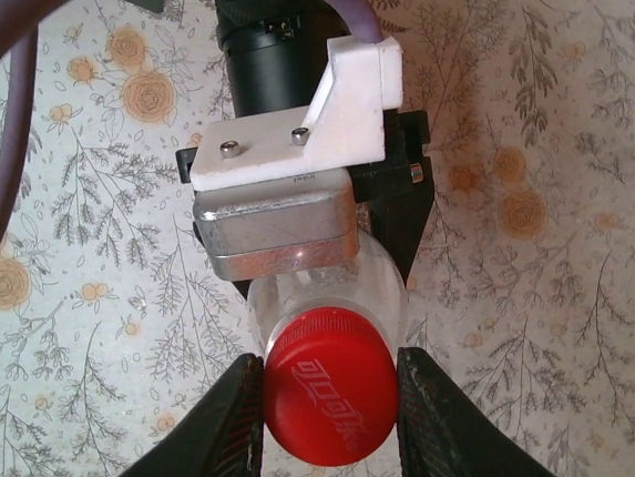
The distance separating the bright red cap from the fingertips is 0.3 inches.
